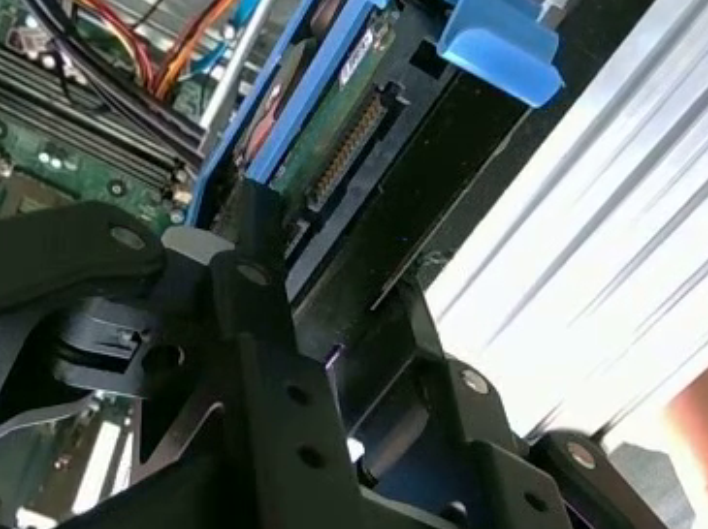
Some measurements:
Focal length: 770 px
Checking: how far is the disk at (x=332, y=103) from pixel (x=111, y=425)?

roughly 17.0 inches

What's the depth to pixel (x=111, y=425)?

roughly 20.4 inches

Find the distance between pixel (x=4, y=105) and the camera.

roughly 16.2 inches

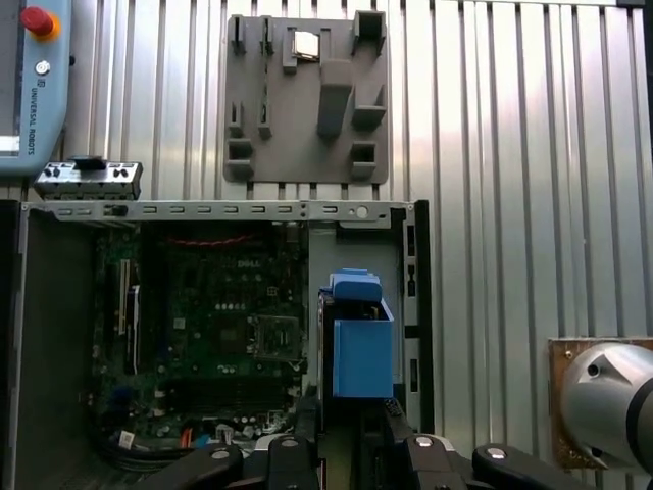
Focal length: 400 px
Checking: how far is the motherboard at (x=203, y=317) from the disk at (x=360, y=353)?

roughly 14.9 inches

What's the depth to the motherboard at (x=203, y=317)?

roughly 18.7 inches

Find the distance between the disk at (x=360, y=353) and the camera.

roughly 5.3 inches

